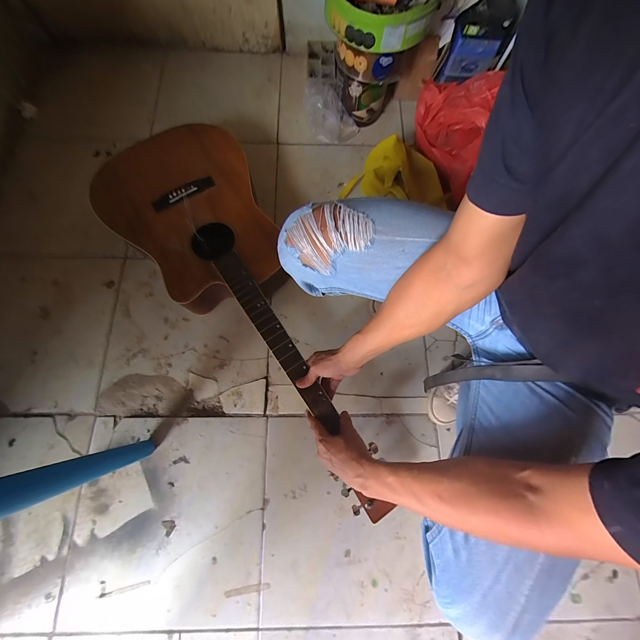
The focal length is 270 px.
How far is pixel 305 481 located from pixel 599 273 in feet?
2.045

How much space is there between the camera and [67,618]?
0.539 metres

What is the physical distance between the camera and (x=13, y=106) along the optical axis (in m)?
0.816

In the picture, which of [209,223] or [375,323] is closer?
[375,323]

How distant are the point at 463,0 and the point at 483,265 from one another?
0.882 metres

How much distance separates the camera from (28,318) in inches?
27.24

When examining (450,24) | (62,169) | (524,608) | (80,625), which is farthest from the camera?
(62,169)

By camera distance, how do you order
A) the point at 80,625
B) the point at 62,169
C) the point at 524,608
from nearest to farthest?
the point at 524,608 < the point at 80,625 < the point at 62,169

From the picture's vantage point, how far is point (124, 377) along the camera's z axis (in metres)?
0.653

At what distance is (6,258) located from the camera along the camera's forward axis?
691 millimetres

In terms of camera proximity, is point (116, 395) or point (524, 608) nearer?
point (524, 608)

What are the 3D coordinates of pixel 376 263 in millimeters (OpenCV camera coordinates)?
(80, -81, 386)

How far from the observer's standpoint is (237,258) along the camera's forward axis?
616 millimetres

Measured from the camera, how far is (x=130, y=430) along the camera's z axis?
628mm

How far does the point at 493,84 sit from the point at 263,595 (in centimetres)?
123.1

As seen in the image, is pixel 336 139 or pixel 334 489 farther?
pixel 336 139

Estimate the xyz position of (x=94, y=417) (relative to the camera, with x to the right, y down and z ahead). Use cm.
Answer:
(-52.8, 22.9, 63.9)

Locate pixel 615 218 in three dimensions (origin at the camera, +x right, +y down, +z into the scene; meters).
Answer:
(0.183, -0.063, 0.169)

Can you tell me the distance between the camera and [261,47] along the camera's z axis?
0.939m

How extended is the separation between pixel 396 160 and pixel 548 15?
21.38 inches

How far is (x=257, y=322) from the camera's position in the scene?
1.921ft

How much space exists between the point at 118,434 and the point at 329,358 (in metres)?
0.531

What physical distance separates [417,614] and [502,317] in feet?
2.041
